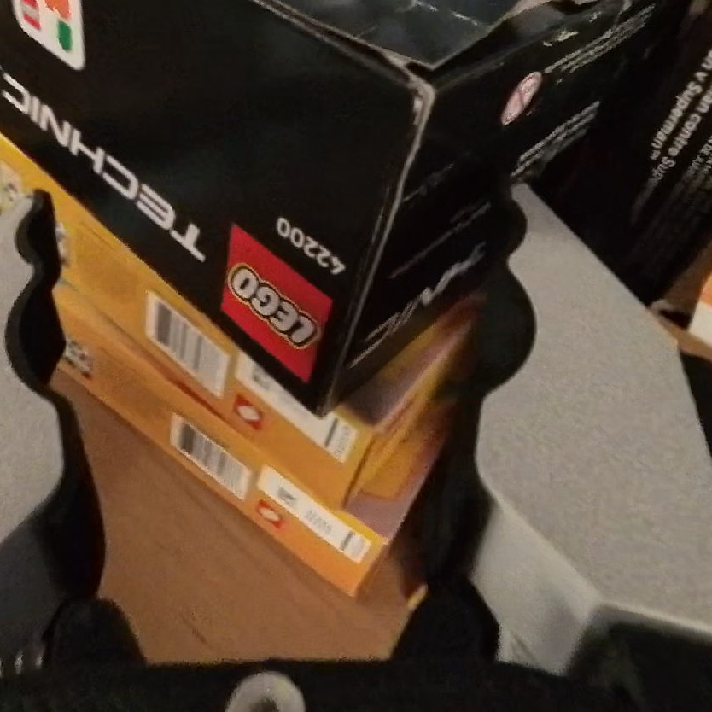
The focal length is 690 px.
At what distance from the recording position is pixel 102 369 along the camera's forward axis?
24.0 centimetres

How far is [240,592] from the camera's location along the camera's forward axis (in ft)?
0.773

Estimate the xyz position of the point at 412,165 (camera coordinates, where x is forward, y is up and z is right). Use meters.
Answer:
(0.096, 0.028, 0.007)

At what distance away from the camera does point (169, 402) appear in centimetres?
22.8

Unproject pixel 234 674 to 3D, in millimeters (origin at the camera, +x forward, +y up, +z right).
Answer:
(57, -24, -10)

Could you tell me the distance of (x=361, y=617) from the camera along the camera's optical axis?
242 millimetres

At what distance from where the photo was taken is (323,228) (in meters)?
0.111

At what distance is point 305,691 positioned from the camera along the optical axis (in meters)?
0.057

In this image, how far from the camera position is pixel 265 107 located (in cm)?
10.4

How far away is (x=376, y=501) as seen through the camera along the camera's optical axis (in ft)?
0.703

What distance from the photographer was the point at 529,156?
0.460ft
